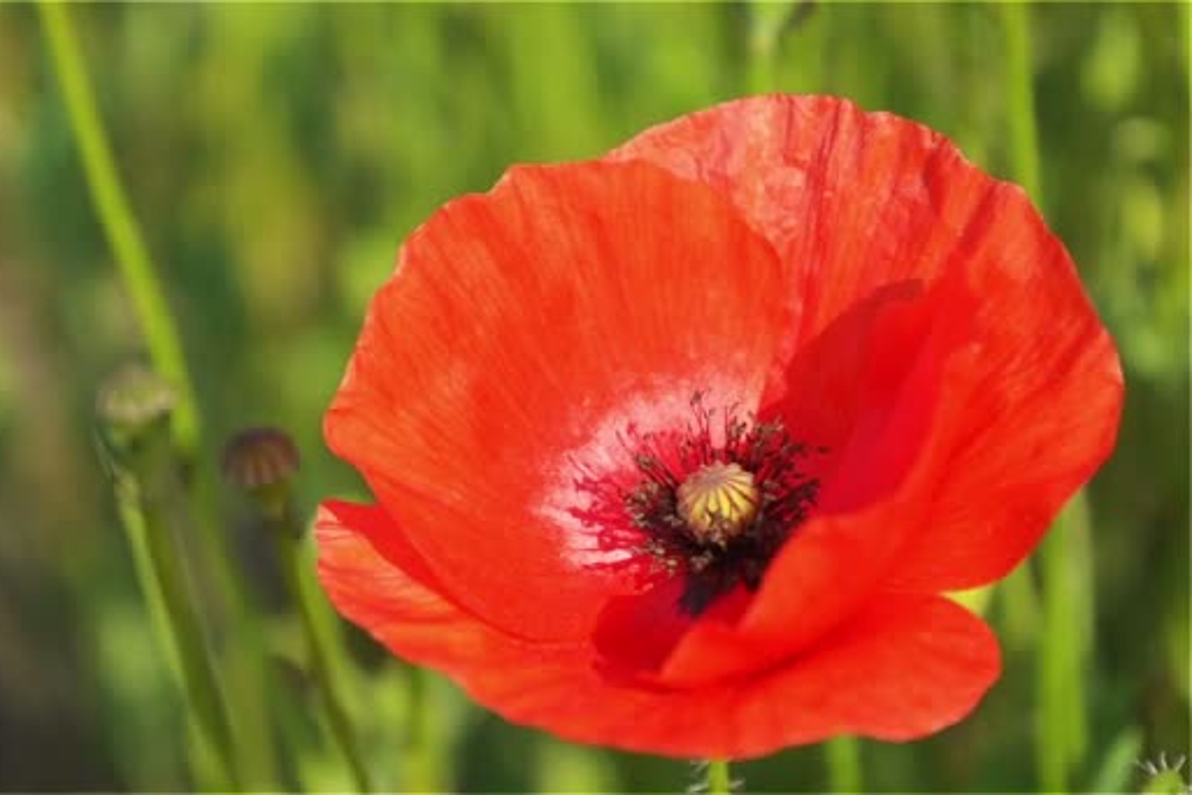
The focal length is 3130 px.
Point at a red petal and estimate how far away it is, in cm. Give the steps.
Pixel: (716, 719)
Endpoints: (335, 603), (972, 705)
Span in the image = √((972 - 335)² + (705 - 603)²) = 645 px
Actual span ≈ 5.1 cm
Distance from the camera = focal length · actual span / span in the image = 3130 · 5.1 / 645 = 24.7 cm
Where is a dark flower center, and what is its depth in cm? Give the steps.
Pixel: (716, 500)
Endpoints: (670, 573), (774, 419)
Span in the image = √((774 - 670)² + (573 - 419)²) = 186 px
Actual span ≈ 1.7 cm
Distance from the camera = focal length · actual span / span in the image = 3130 · 1.7 / 186 = 28.6 cm
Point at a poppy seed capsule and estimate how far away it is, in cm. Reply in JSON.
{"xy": [716, 503], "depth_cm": 28.2}
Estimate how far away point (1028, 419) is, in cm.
25.9
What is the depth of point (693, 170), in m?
0.282
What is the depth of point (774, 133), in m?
0.279
